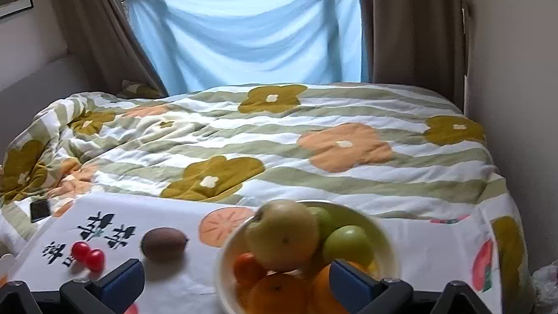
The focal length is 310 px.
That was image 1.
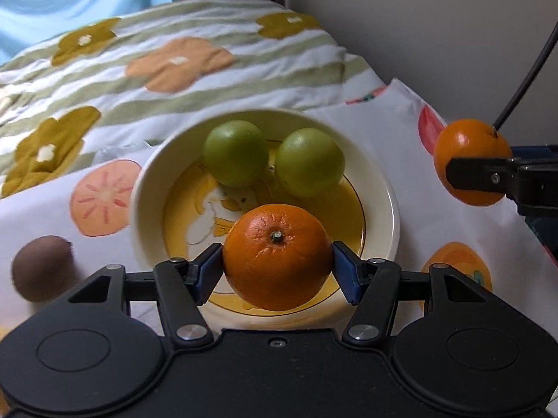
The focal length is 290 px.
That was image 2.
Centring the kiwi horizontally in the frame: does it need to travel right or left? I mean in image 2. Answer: Right
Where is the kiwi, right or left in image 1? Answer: Left
